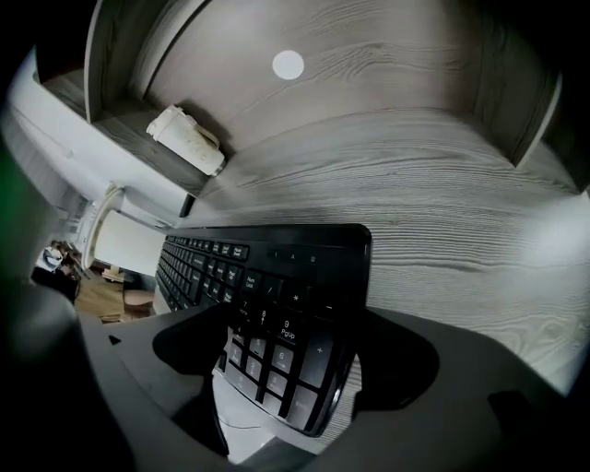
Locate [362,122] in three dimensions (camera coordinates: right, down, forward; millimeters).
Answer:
(110, -185, 177)

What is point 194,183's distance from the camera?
323 mm

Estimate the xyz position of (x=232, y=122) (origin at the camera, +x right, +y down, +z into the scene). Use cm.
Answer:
(-14.3, -26.1, 25.2)

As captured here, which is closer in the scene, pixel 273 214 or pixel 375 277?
pixel 375 277

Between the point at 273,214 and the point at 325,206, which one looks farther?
the point at 273,214

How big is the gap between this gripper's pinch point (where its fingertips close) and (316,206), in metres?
0.11

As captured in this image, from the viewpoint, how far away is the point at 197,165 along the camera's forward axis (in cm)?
29.3

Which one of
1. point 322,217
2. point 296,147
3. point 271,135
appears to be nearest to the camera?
point 322,217

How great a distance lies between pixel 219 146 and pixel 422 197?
0.44m

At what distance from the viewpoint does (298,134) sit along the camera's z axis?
0.24 meters

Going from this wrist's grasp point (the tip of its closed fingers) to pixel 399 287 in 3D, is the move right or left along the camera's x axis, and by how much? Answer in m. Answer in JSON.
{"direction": "right", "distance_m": 0.093}

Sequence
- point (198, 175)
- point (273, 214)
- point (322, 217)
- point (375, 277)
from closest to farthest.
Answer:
point (375, 277) < point (322, 217) < point (273, 214) < point (198, 175)

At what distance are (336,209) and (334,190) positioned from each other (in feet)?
0.09

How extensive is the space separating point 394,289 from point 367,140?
7.48 inches

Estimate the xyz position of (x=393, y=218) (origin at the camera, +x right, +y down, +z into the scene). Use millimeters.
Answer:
(93, -16, 116)

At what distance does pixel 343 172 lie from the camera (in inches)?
6.25

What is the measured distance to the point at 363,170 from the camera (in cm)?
14.7

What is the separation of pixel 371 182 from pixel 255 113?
0.906 ft

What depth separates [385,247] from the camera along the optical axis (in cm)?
11.1

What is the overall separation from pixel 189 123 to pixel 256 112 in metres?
0.15

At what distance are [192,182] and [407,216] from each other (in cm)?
45.9

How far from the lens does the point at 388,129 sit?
0.493ft

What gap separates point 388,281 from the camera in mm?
101

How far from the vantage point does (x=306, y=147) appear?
0.686 feet

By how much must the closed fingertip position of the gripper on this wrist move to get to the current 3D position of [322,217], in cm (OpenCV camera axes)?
(3.7, -7.3, 4.4)
